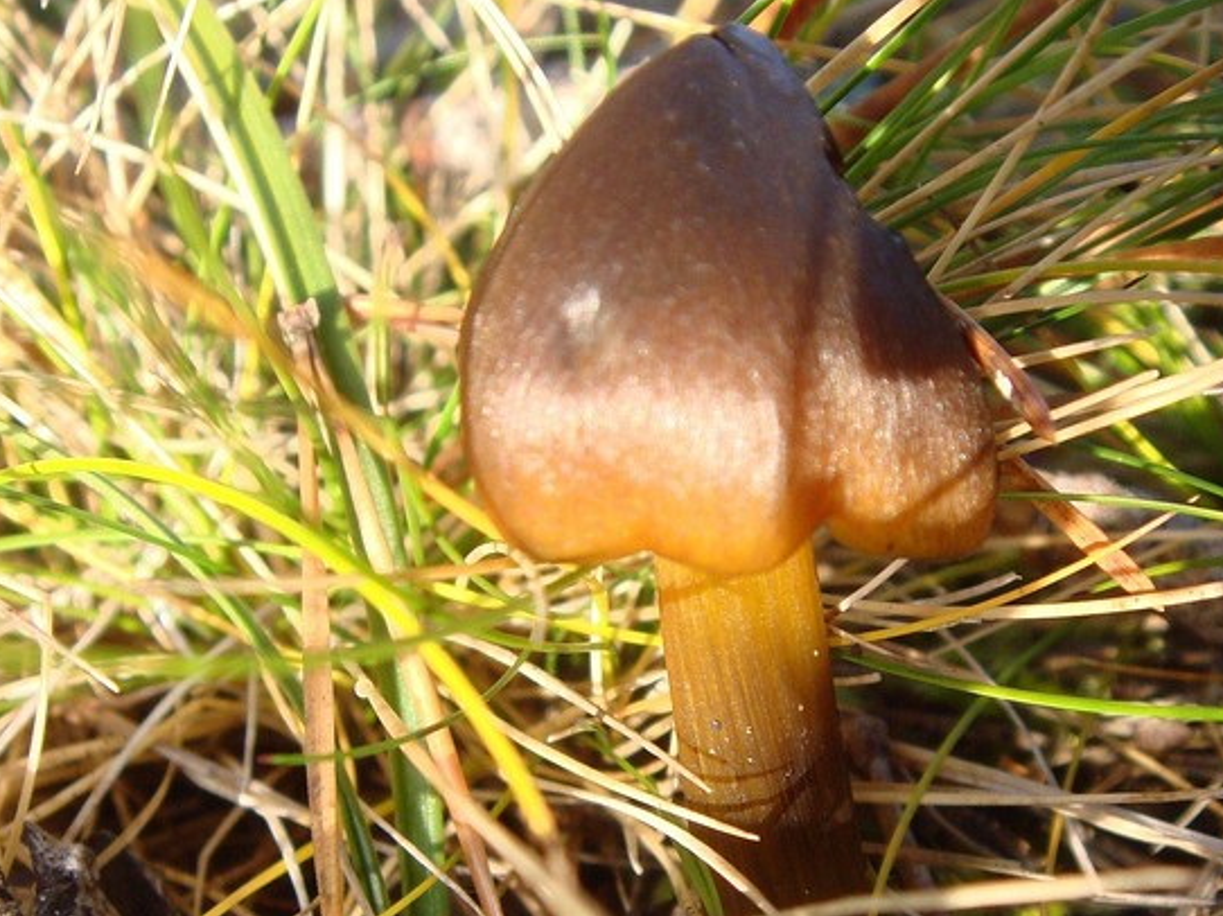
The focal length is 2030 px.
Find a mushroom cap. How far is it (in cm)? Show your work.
Pixel: (714, 339)
Endpoints: (556, 159), (908, 556)
Span in the image = sqrt((908 - 556)^2 + (556 - 159)^2) = 531 px
Physical span: about 2.9 cm
Distance from the camera = focal length * physical span / span in the image = 2030 * 2.9 / 531 = 11.1 cm
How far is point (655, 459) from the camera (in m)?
0.108
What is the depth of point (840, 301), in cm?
11.2
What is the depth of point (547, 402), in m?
0.110
